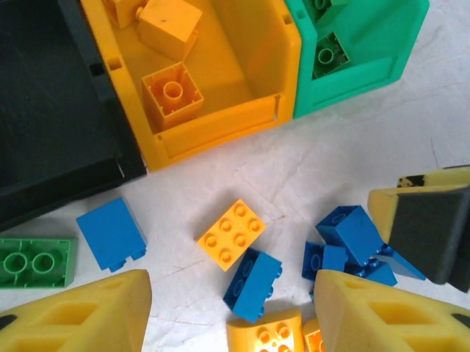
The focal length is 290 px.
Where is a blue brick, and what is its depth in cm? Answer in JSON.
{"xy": [252, 282], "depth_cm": 20.9}
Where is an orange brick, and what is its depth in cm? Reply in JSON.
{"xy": [231, 232], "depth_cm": 22.2}
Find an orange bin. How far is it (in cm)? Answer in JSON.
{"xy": [228, 81], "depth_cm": 25.4}
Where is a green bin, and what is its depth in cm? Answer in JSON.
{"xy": [367, 44], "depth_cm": 27.2}
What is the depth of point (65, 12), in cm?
15.5
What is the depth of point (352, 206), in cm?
24.6
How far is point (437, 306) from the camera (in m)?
0.07
